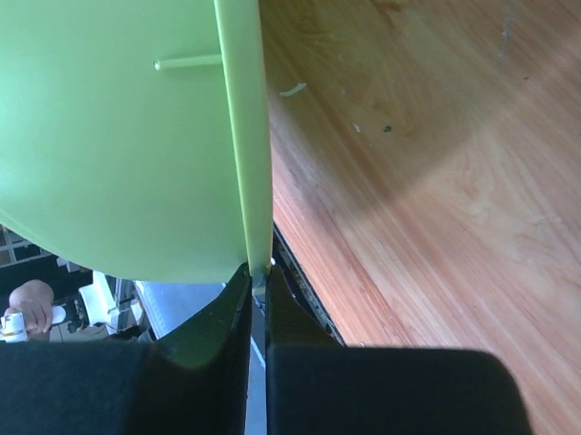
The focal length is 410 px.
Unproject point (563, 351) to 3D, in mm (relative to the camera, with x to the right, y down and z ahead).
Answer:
(130, 64, 198)

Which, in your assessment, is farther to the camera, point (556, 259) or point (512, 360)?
point (512, 360)

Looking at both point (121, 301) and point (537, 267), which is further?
point (121, 301)

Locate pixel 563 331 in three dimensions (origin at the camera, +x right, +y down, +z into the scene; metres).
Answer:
(0.128, 0.054, 0.196)

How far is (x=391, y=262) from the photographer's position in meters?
0.273

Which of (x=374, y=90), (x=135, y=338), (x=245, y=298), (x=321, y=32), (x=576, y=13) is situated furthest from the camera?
(x=135, y=338)

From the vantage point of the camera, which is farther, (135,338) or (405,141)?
(135,338)

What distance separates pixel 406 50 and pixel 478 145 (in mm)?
66

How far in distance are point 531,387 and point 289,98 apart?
0.798 feet

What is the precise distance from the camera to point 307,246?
34.5 centimetres

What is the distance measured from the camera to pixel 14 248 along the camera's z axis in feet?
15.467

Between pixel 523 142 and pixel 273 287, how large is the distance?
0.143 metres

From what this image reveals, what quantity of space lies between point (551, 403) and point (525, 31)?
0.179 meters

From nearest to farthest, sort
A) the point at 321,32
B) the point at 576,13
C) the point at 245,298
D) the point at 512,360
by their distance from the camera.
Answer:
the point at 245,298 → the point at 576,13 → the point at 512,360 → the point at 321,32

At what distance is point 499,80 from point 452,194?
0.062m

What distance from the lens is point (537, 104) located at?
0.596 feet

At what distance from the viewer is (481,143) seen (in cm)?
20.5

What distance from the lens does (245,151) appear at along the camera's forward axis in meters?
0.100

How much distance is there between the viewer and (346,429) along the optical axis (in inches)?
1.18

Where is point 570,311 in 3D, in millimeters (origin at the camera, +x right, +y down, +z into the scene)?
(128, 43, 191)

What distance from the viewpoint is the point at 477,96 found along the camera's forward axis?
0.201m

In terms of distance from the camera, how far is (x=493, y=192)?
20.6cm

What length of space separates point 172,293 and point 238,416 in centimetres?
64.7
